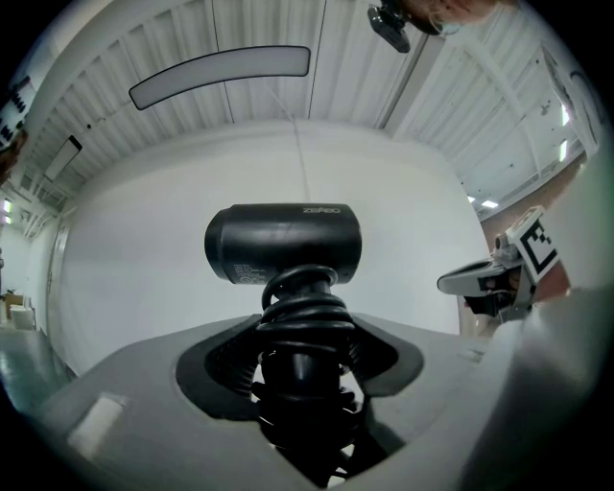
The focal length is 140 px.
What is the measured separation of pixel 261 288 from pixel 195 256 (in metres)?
0.401

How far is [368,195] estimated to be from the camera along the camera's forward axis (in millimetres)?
891

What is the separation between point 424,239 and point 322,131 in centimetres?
120.1

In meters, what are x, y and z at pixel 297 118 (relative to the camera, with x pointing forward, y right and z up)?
(1.144, -0.085, 1.221)

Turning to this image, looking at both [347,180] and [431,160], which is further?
[431,160]

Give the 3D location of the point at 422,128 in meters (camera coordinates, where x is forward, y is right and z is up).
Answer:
(1.180, 1.396, 1.389)

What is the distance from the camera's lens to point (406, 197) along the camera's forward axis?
3.079 feet

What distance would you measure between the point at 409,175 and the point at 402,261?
82.7cm

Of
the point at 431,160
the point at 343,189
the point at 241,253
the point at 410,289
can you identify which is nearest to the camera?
the point at 241,253

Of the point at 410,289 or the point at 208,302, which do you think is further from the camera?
the point at 410,289

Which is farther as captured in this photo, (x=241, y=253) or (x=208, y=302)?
(x=208, y=302)

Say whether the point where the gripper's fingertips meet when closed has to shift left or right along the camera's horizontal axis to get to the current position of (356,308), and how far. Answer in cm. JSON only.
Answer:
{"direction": "right", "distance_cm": 23.6}

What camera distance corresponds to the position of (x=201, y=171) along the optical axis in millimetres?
837

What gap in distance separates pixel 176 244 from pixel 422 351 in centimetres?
100.5

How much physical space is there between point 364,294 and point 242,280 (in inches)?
27.59

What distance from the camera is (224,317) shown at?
1.895ft

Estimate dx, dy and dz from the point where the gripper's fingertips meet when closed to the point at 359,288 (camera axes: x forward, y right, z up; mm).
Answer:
(579, 257, -170)

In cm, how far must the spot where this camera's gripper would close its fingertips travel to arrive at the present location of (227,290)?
65.9

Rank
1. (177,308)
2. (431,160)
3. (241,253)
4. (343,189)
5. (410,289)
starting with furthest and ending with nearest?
1. (431,160)
2. (343,189)
3. (410,289)
4. (177,308)
5. (241,253)

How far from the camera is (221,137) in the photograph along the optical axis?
0.973m

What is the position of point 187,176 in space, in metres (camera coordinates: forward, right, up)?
(0.812, -0.855, 0.483)

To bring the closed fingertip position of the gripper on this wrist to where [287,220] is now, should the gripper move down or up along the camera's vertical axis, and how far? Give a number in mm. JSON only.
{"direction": "up", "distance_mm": 72}

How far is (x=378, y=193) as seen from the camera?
90.9 cm

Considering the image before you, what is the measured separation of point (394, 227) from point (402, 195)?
325 mm

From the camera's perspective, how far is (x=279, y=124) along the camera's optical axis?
1083mm

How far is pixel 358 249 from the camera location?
0.112 meters

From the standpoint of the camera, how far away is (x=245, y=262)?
0.106 metres
